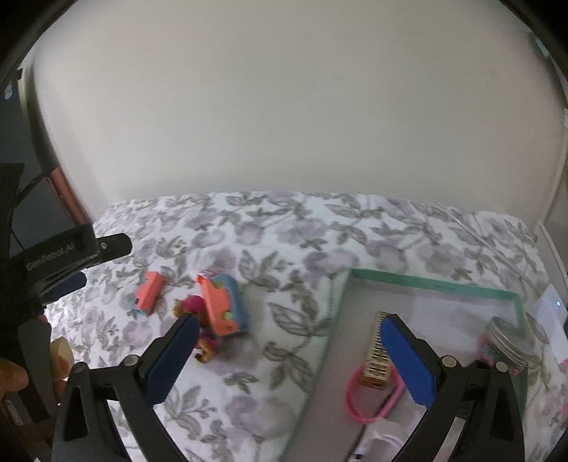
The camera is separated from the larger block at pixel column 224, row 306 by 9 in.
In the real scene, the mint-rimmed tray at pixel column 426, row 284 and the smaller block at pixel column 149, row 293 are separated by 14 in, point to point.
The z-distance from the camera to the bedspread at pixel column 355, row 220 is 13 in.
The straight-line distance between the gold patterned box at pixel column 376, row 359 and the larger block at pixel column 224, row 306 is 6 in.
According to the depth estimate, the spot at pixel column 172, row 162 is 19 in from the camera.
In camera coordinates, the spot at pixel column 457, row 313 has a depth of 7 in.
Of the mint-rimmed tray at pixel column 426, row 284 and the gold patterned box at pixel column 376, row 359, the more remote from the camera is the mint-rimmed tray.
